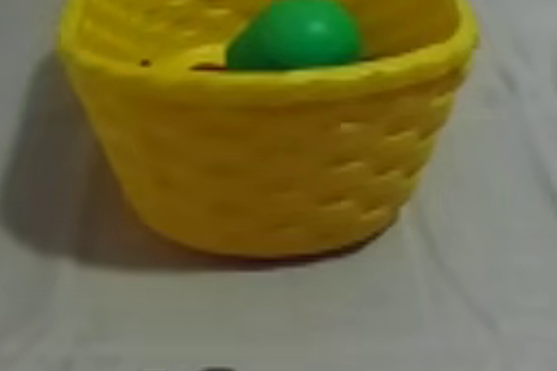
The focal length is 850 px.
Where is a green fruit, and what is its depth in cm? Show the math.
Pixel: (295, 36)
Edge pixels: (239, 32), (361, 32)
Apparent span = 361 - 239 = 122 px
Physical span ≈ 6.9 cm
Depth = focal length · physical span / apparent span = 850 · 6.9 / 122 = 48.1 cm
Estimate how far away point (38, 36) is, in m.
0.597
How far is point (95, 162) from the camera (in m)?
0.469
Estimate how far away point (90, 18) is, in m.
0.444
